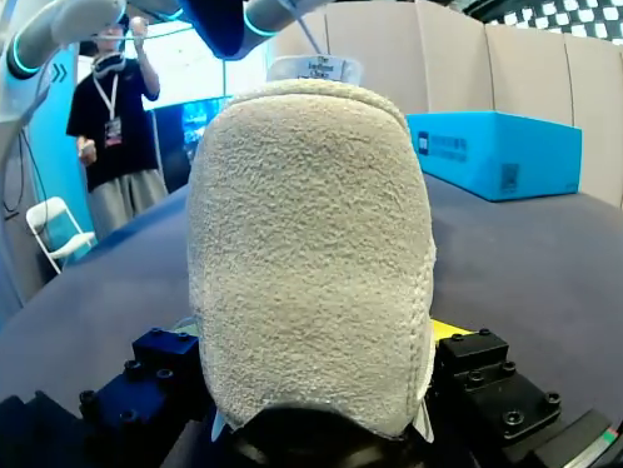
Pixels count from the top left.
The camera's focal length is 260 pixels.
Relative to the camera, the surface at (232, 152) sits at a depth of 2.4 in.
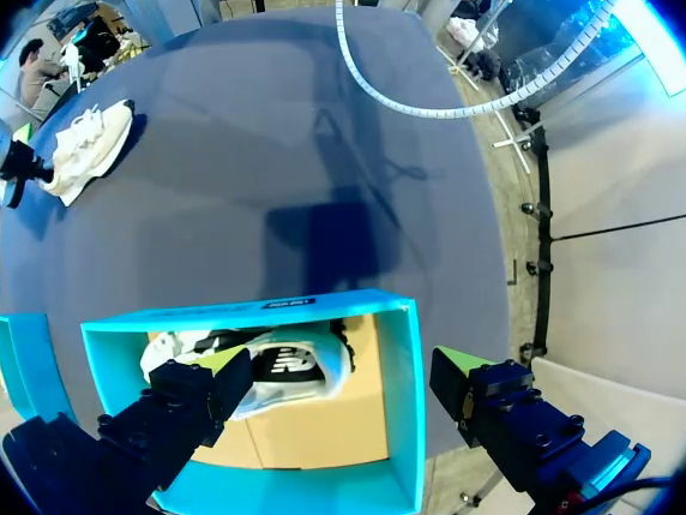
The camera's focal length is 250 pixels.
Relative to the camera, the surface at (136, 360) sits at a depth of 10.1 in.
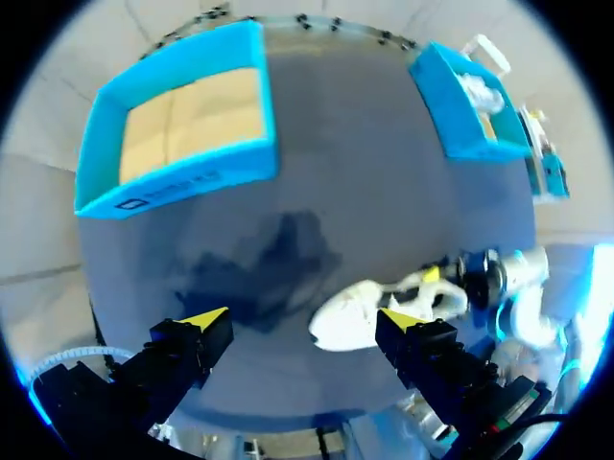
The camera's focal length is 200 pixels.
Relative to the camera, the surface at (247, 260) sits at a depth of 13.5 in.
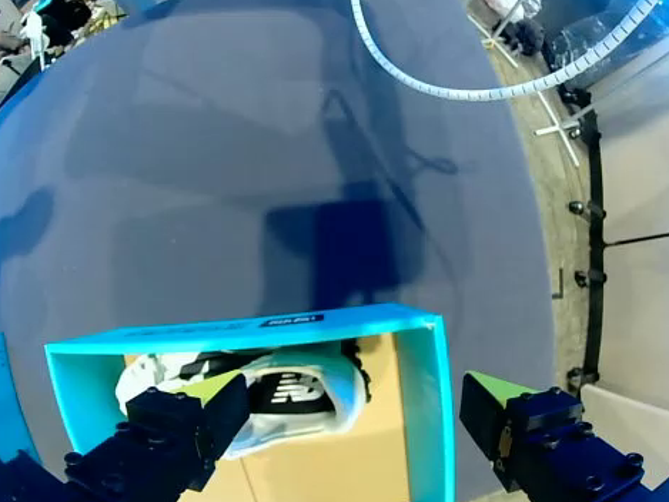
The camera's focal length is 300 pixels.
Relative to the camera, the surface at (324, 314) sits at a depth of 10.8 in.
